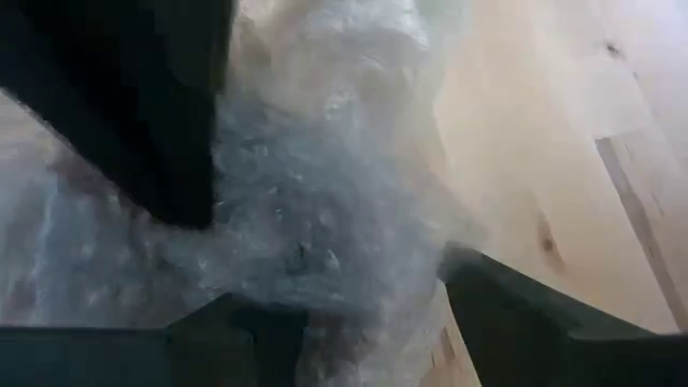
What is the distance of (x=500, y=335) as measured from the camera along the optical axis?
7.5cm

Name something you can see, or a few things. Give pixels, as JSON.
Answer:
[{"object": "wrap", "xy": [321, 215]}]

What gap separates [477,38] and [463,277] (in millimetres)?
190

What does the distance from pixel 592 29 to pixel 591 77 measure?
1.51 inches

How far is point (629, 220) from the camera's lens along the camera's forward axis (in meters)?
0.19

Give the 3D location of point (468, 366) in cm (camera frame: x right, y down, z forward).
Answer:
(6.0, 8.2, 16.7)

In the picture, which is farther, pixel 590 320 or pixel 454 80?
pixel 454 80

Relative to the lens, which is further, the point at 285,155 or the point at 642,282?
the point at 642,282

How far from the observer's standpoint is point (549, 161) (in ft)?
0.65

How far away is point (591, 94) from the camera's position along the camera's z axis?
213 mm

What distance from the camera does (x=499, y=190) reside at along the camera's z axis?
7.62 inches

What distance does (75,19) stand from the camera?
5.8 cm

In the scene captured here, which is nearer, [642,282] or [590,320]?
[590,320]

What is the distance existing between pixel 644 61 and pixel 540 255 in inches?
5.94

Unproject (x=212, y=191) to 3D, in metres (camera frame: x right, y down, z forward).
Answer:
(-0.034, -0.001, 0.090)

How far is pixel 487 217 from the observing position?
0.19m

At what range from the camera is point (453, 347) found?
0.17 meters

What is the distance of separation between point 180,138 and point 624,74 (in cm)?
26.3
